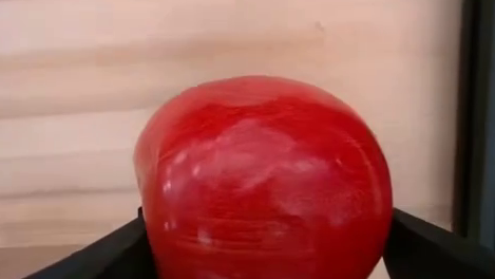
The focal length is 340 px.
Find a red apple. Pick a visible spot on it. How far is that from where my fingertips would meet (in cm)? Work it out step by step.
Where the fingertips would meet: at (277, 219), depth ≈ 10.9 cm
Red apple: at (263, 170), depth ≈ 7.5 cm
Ahead = object depth - fingertip depth = 7.5 - 10.9 = -3.4 cm
Right of the fingertips ≈ -0.6 cm
Down from the fingertips ≈ -1.6 cm
Distance = √(ahead² + right² + down²) = √((-3.4)² + (-0.6)² + (-1.6)²) = 3.8 cm
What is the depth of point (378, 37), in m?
0.143
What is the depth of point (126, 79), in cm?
15.1
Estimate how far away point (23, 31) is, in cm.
14.9
